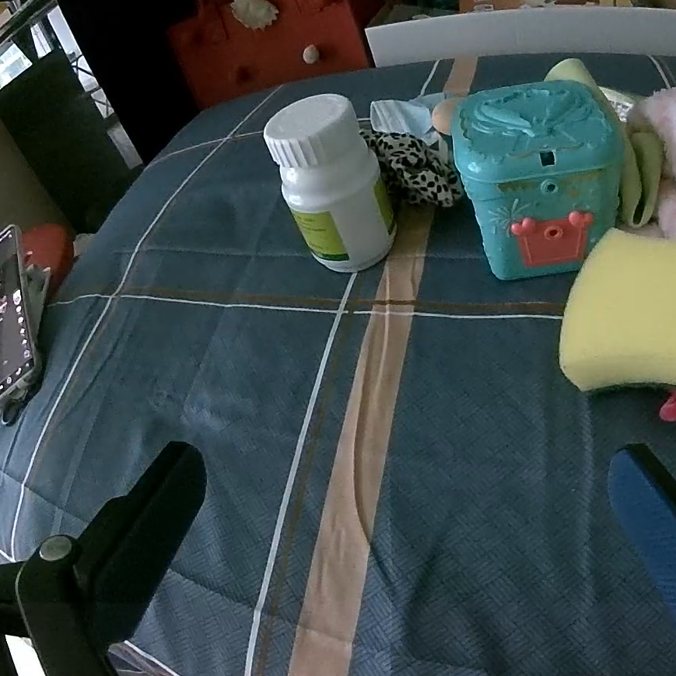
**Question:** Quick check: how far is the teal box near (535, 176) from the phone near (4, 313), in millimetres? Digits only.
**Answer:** 425

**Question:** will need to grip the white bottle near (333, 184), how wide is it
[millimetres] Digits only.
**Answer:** 56

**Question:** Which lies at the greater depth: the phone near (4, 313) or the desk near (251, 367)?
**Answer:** phone

